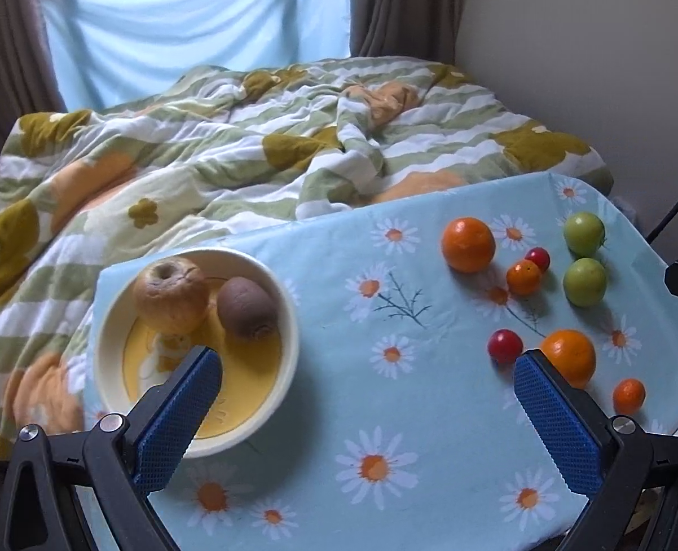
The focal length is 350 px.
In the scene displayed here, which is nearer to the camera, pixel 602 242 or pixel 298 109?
pixel 602 242

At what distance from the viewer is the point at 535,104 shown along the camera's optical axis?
94.6cm

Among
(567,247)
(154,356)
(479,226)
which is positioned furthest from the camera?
(567,247)

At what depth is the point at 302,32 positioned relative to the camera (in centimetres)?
123.8

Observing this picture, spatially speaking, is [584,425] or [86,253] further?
[86,253]

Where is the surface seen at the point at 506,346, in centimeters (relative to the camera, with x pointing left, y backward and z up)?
(-14.3, -27.0, -6.3)

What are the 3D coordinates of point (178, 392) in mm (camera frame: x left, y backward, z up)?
(46, -87, -33)

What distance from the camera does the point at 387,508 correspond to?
219mm

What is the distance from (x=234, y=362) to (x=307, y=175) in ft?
1.360

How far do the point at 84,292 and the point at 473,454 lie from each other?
691 mm

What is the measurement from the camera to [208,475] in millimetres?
235

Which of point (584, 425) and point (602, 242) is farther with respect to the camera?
point (602, 242)

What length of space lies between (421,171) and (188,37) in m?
1.151

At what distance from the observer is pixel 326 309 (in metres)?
0.327

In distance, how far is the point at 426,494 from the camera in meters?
0.223

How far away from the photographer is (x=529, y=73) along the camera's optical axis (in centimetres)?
90.8

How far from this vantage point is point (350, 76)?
1039mm

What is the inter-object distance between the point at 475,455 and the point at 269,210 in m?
0.548

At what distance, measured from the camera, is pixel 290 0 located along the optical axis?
110.0cm

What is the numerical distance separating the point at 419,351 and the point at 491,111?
0.842 metres

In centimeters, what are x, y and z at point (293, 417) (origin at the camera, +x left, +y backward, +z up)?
(3.9, -26.7, -11.6)

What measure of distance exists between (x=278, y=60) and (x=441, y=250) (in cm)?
137.2

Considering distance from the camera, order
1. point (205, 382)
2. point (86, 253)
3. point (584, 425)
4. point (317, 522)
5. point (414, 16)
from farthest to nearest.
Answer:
point (414, 16), point (86, 253), point (317, 522), point (205, 382), point (584, 425)
